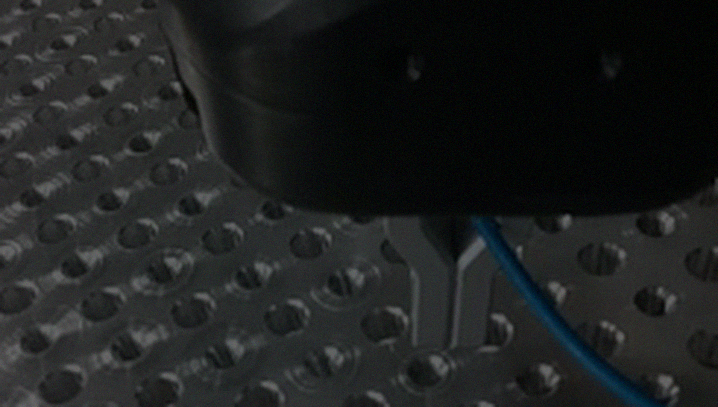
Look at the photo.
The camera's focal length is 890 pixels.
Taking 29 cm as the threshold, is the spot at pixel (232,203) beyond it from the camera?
no
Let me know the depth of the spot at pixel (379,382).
16.3 cm
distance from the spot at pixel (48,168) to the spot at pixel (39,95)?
3.1 cm
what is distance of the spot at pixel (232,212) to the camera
20.1 cm
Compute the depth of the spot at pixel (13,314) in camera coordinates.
18.9 cm
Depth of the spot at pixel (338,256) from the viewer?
18.6 cm
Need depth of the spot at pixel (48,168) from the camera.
22.2 cm
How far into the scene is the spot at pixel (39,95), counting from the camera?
24.4 cm
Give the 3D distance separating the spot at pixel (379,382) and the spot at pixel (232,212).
5.9 cm
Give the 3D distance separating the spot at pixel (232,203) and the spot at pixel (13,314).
5.2 cm
